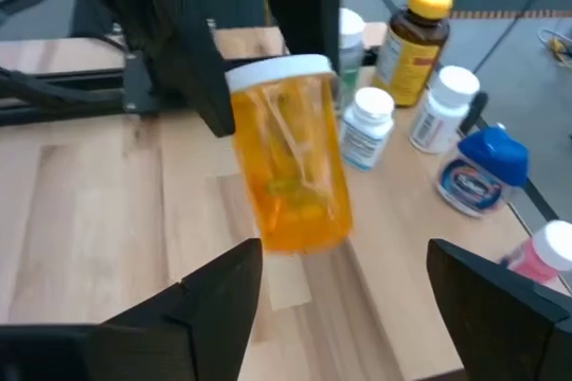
If the robot kept only the right half of the image, would the printed label seen at (x=474, y=188) still be visible? Yes.
If the flat white cap seen at (x=281, y=71) were pushed straight toward the printed label seen at (x=474, y=188), which way would it move from the camera's view, right or left? Right.
If the image is read out row by row starting from the top, is the flat white cap seen at (x=281, y=71) reached after the printed label seen at (x=474, y=188)? No.
